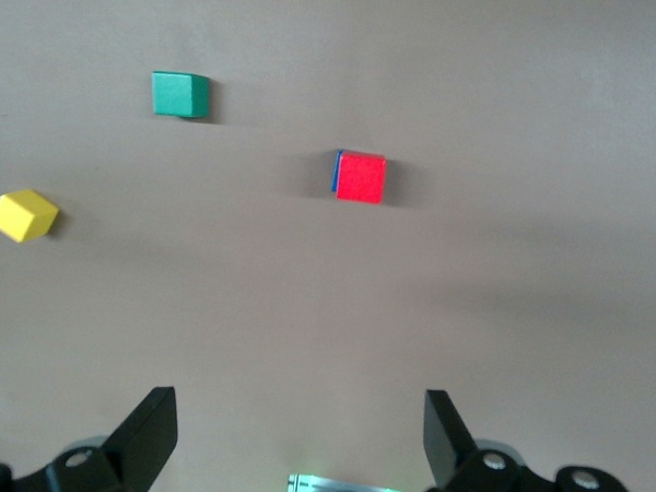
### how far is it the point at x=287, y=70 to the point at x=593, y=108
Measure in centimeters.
Approximately 38 cm.

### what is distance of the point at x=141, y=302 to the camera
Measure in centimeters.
Approximately 65 cm.

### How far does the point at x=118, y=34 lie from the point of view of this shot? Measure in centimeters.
Approximately 53 cm.

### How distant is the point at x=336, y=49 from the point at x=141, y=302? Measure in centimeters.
Approximately 46 cm.

